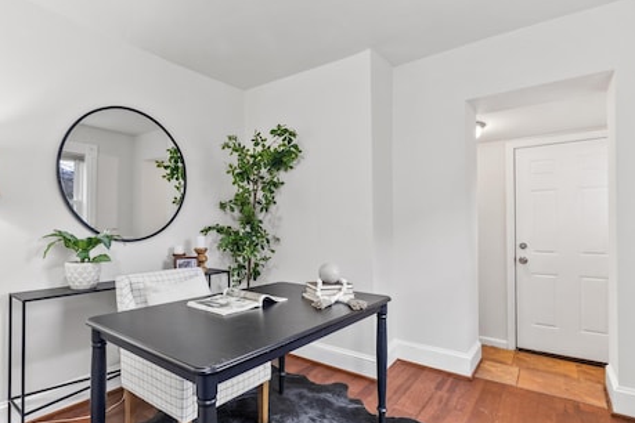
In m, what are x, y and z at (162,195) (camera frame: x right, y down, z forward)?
(-1.19, -0.12, 2.67)

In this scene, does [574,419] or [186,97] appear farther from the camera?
[186,97]

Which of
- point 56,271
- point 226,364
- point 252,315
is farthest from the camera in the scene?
point 56,271

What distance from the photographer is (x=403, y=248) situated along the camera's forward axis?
306 centimetres

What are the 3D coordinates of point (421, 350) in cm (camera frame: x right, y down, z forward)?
(79, 110, 296)

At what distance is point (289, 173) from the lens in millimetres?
3168

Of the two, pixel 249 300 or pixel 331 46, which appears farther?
pixel 331 46

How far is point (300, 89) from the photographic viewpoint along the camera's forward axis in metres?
3.14

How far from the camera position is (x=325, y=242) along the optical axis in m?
2.96

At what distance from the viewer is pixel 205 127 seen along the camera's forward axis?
10.0ft

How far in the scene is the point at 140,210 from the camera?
2.51m

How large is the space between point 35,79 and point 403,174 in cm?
261

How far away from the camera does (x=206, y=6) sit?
2166 mm

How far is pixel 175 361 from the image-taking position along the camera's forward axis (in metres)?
1.04

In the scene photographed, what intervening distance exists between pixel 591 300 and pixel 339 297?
2.89m

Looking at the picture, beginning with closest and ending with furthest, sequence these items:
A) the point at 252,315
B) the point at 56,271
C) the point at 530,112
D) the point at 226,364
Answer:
the point at 226,364 < the point at 252,315 < the point at 56,271 < the point at 530,112

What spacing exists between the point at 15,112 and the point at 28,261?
844 millimetres

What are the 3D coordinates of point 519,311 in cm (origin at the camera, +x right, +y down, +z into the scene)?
(194, 99, 381)

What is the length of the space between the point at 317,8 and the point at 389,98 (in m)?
1.06

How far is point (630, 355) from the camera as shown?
7.57 feet

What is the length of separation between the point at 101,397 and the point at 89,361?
1.04m

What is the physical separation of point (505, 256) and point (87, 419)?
151 inches

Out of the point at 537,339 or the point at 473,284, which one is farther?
the point at 537,339
